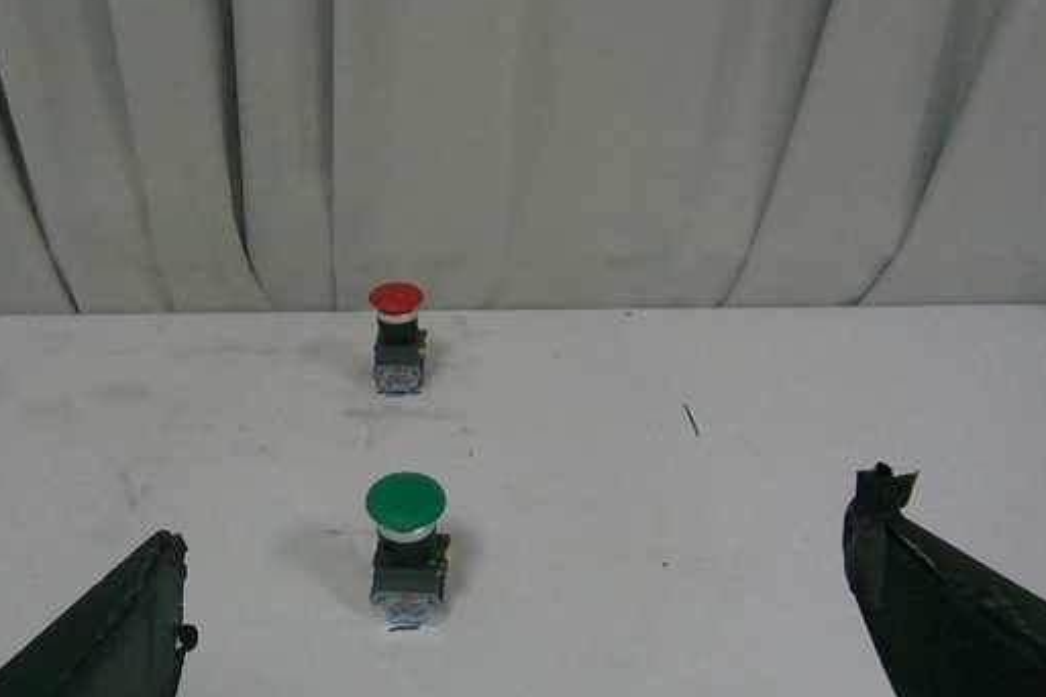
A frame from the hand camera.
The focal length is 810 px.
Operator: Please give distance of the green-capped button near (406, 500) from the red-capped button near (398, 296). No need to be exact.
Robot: about 22cm
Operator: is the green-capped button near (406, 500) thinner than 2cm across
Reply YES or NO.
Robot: NO
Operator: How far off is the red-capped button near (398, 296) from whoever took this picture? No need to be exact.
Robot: about 58cm
